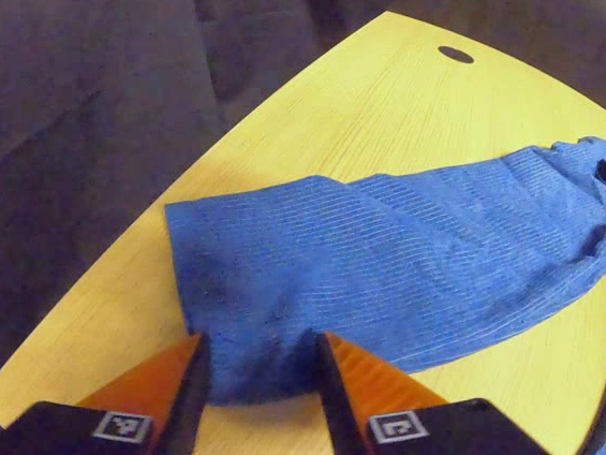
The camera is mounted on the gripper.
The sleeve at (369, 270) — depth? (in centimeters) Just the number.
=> 19.3
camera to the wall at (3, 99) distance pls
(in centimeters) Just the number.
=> 32.2
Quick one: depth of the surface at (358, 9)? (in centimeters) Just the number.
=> 53.3
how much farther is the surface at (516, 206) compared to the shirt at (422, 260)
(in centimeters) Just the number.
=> 3.6
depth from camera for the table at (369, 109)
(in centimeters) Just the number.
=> 30.9
